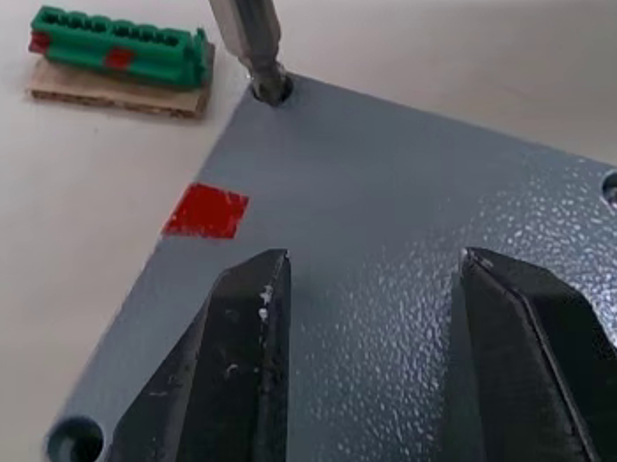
What's the distance from my viewpoint to the surface at (140, 369)?

It's roughly 9.8 centimetres from the lens.

What's the distance from my viewpoint to the lid at (401, 327)?

It's roughly 10.2 centimetres from the lens.

What's the distance from my viewpoint to the surface at (535, 406)?

It's roughly 7.1 centimetres from the lens.

What's the distance from my viewpoint to the surface at (284, 380)?

It's roughly 8.6 centimetres from the lens.

